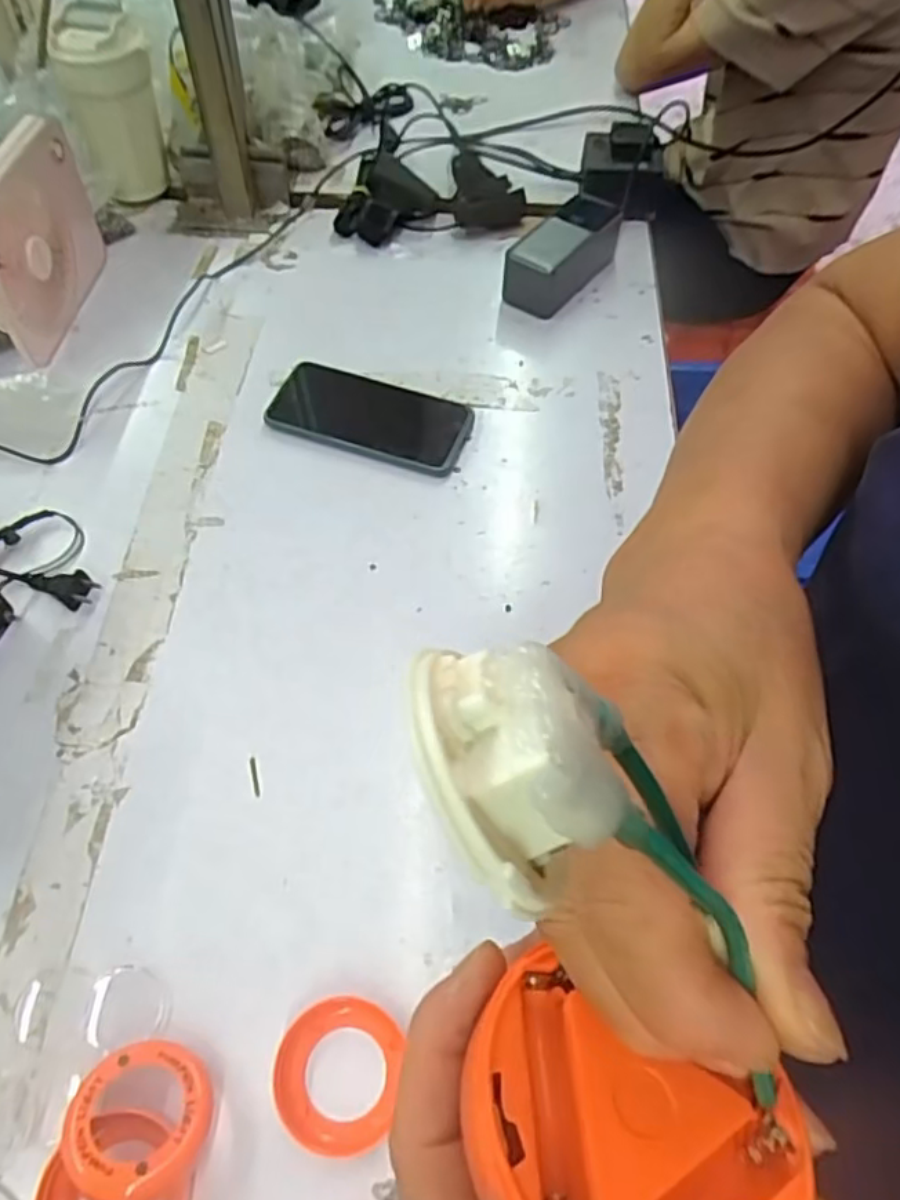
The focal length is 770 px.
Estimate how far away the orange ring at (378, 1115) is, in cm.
38.6
